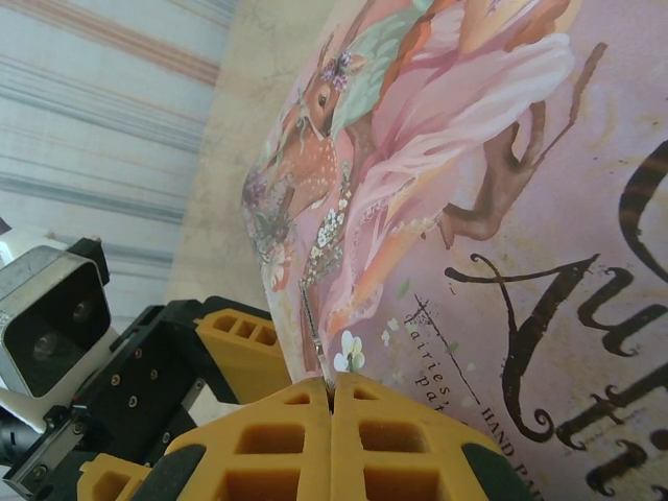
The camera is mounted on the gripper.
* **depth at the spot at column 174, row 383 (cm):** 20.1
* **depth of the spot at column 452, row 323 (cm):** 8.3
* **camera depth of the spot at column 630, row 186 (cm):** 6.1
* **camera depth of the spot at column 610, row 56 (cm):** 6.7
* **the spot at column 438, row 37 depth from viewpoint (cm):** 10.4
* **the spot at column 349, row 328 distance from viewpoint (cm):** 11.2
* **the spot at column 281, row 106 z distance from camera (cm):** 37.9
